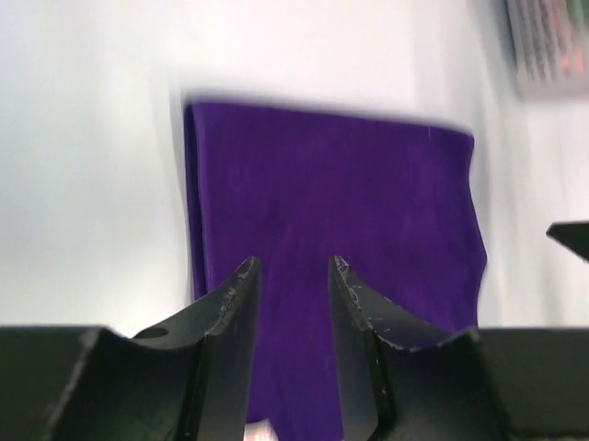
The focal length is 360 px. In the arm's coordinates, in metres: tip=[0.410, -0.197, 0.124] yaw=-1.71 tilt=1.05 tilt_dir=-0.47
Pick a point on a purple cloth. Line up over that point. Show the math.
Purple cloth: at (293, 188)
Where the gripper would land: (215, 260)
Error right in the picture ≈ 0.059 m
Error up in the picture ≈ 0.054 m
Picture right, in the arm's axes = (cos(yaw), sin(yaw)) = (cos(-1.71), sin(-1.71)) = (-0.139, -0.990)
Picture up, in the arm's axes = (-sin(yaw), cos(yaw)) = (0.990, -0.139)
Move = error right × picture right + error up × picture up = 0.059 × (-0.139, -0.990) + 0.054 × (0.990, -0.139) = (0.045, -0.066) m
Goal = tip + move = (0.410, -0.197) + (0.045, -0.066) = (0.455, -0.263) m
Length of the move = √(0.045² + (-0.066)²) = 0.080 m
Lined up to begin with (within 0.02 m)? 0.080 ≥ 0.02, so no
